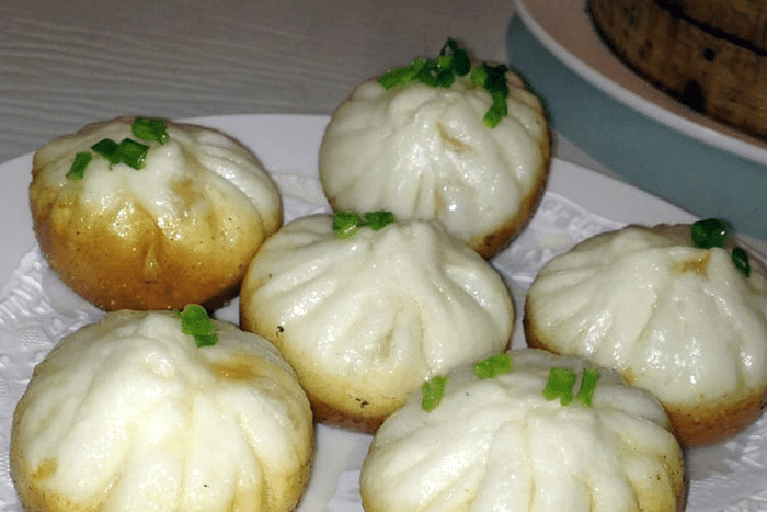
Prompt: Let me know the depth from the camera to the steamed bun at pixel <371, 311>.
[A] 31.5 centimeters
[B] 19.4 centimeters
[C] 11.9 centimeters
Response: A

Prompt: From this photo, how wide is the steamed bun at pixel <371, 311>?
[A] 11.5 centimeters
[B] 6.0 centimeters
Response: B

